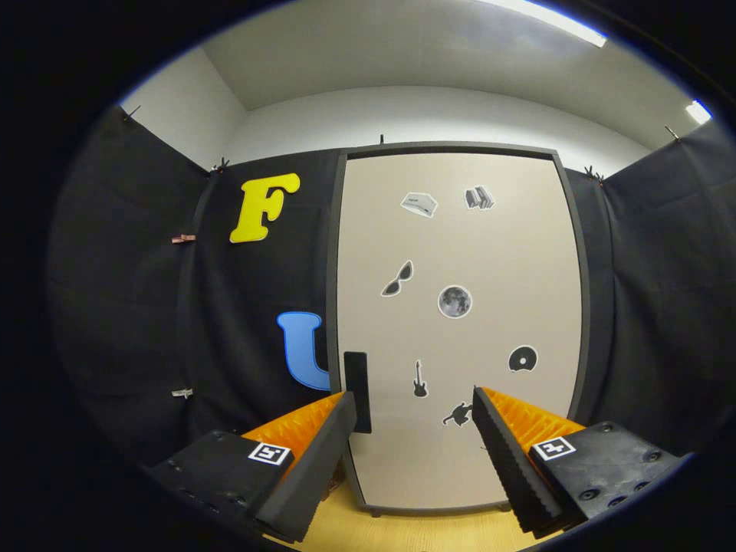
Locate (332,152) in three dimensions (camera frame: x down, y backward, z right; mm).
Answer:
(-632, -1005, -184)

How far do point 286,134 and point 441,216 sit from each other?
1.340 meters

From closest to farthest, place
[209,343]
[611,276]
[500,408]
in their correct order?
[500,408], [611,276], [209,343]

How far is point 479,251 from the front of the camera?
1.019 feet

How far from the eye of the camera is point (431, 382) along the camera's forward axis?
11.75 inches

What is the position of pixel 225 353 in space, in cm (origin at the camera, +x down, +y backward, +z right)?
(35.6, -90.0, -62.1)

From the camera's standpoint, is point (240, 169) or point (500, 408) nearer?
point (500, 408)

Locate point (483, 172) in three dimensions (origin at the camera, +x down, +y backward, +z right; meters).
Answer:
(-0.186, -0.328, 0.169)

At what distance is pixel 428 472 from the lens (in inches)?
10.83

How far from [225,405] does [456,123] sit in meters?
1.992

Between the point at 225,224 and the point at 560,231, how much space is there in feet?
3.951

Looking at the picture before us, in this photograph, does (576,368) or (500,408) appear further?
(576,368)

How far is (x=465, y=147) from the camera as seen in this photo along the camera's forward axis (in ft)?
1.127

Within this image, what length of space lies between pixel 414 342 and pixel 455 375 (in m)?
0.076

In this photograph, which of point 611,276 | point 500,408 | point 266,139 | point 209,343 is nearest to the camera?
point 500,408

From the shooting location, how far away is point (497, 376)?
10.81 inches

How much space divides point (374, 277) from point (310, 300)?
587 millimetres

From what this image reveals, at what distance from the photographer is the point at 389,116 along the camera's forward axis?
1.135 meters

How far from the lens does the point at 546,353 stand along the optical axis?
259 millimetres

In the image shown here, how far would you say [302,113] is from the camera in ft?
3.966

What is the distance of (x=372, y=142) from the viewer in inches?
43.48

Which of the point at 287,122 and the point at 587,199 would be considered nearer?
the point at 587,199

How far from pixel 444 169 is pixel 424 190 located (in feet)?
0.184
